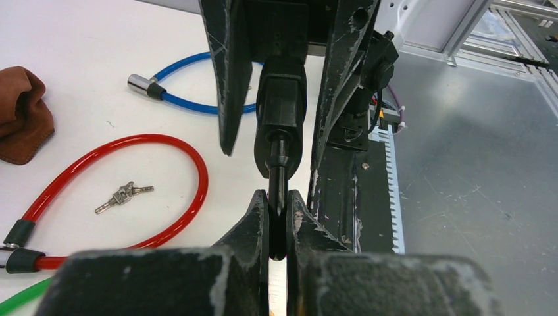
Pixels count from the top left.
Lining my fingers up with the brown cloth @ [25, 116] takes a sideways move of 34.8 cm to the left.
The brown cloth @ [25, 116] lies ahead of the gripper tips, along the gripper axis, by 21.1 cm.
